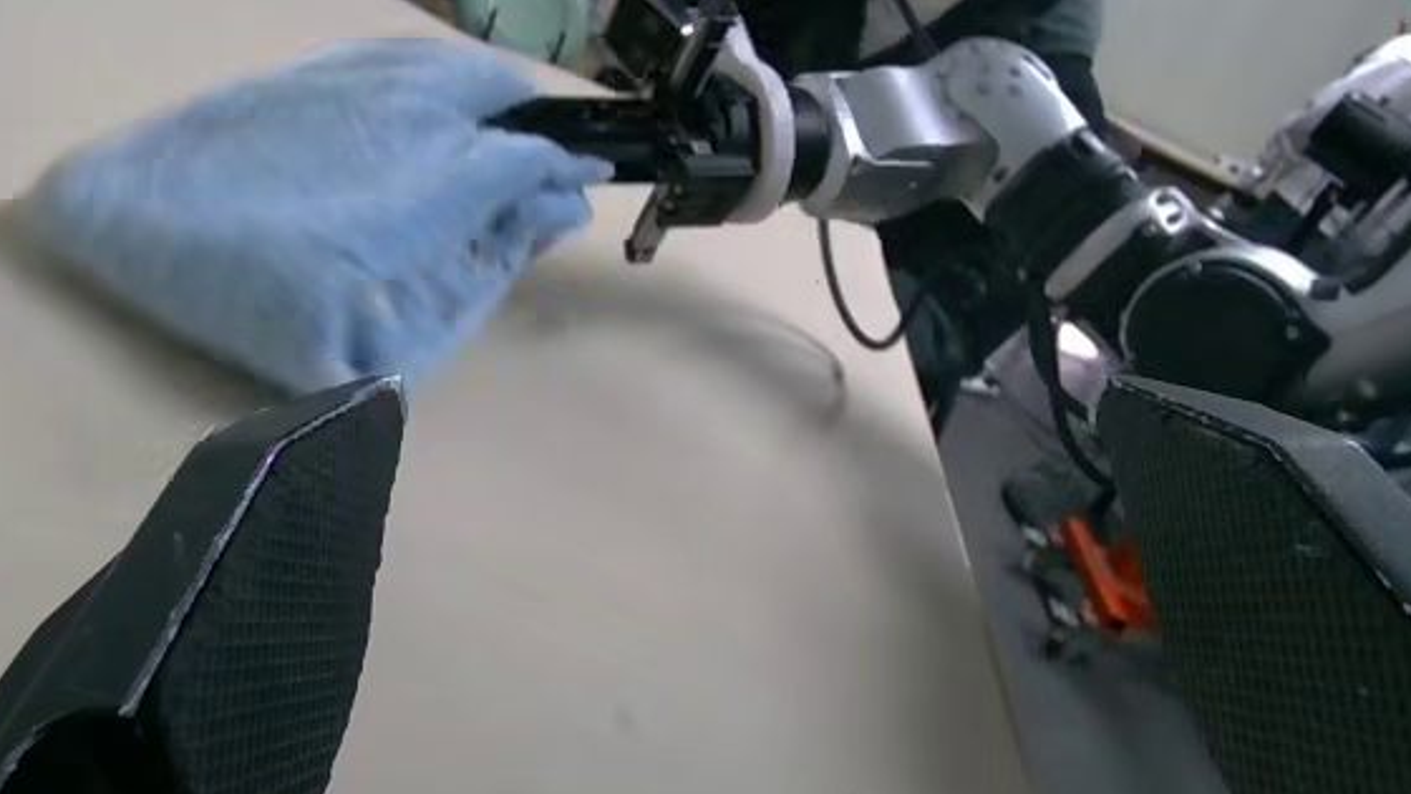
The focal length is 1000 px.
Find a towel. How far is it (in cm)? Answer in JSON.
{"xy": [323, 220], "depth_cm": 29.1}
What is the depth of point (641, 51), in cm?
38.3
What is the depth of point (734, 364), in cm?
43.0
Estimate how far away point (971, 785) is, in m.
0.262
